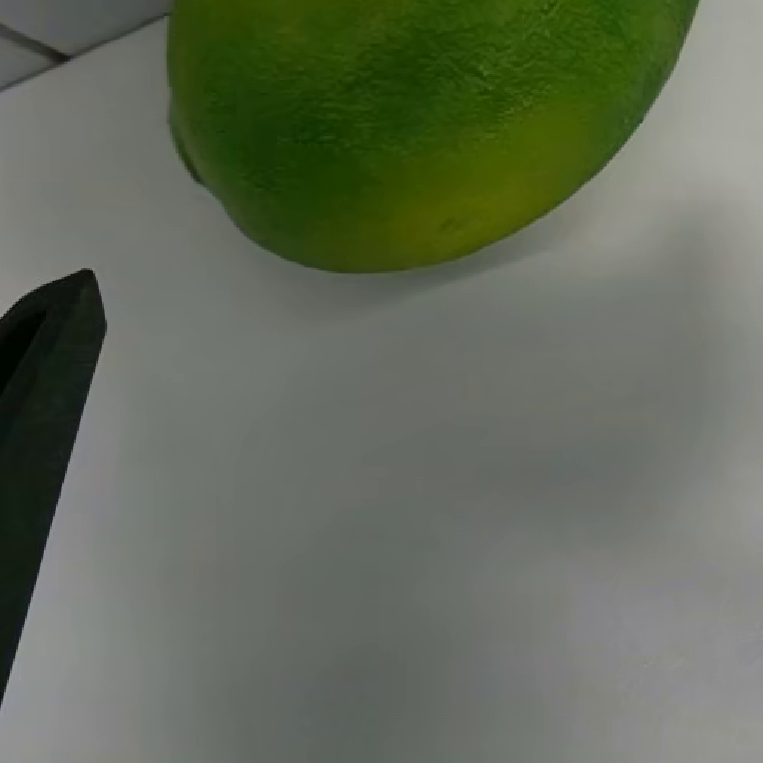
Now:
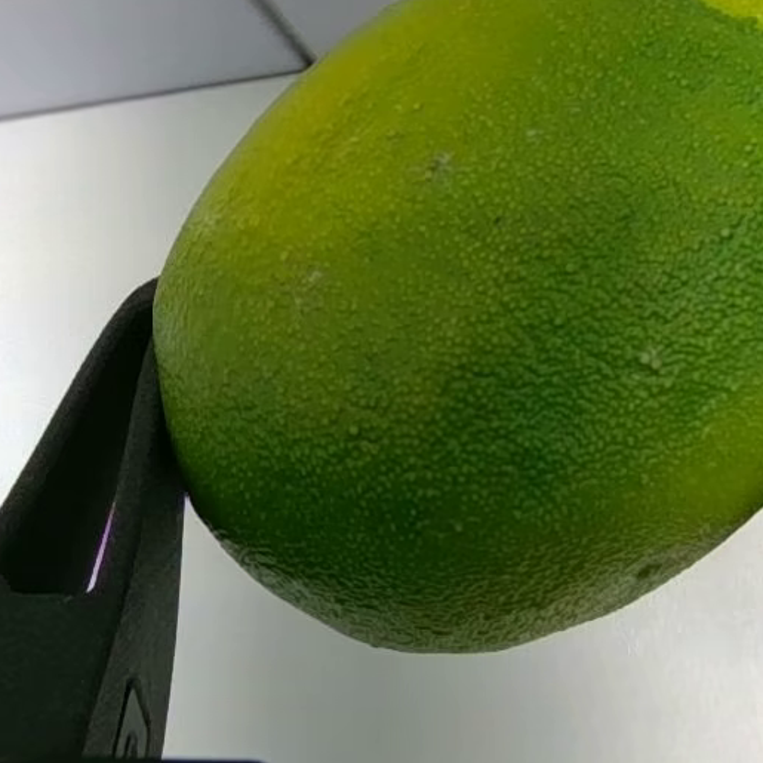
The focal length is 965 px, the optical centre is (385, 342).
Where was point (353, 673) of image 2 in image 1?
[262, 698]
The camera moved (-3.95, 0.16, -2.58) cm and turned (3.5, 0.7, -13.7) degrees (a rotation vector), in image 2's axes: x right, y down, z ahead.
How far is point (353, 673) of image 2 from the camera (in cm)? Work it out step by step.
Same point in image 1: (262, 698)
Lens distortion: small
Corrected for the turn = (262, 698) rotated by (-3.5, -0.7, 13.7) degrees = (157, 725)
Parallax in x = 157 - 353 = -196 px
Pixels from centre = 157 - 385 = -228 px
Depth = (focal length * move right - pixels from centre * move ahead) / parallax = (965 * (-3.95) - (-228) * (-2.58)) / (-196) = (-3811.75 - 588.24) / (-196) = -4399.99 / (-196) = 22.4 cm
